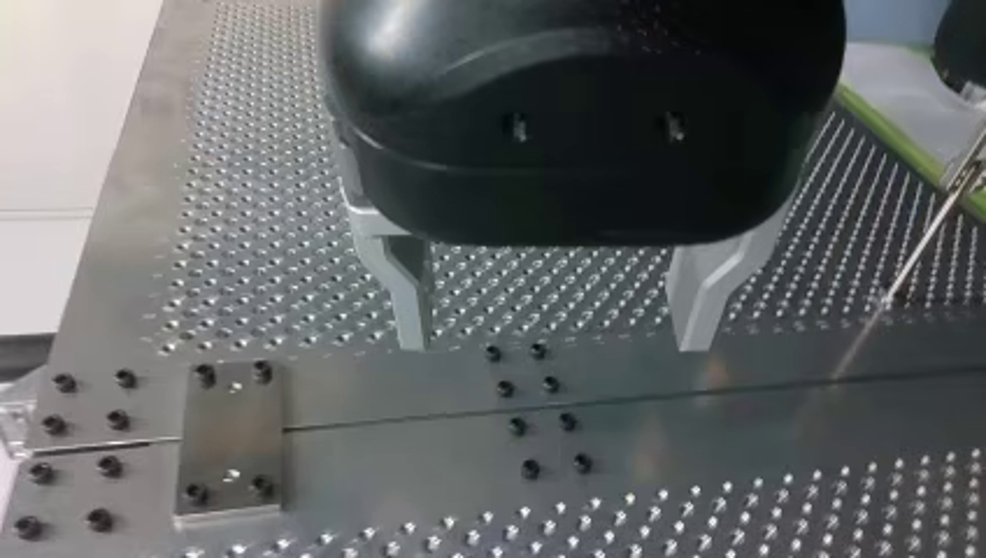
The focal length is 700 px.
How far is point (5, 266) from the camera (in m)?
1.262
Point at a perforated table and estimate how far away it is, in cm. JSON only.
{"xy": [236, 175], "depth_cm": 56.8}
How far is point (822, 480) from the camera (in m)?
0.412
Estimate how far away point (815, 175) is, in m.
0.721
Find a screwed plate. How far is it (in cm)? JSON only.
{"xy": [231, 433], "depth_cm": 37.4}
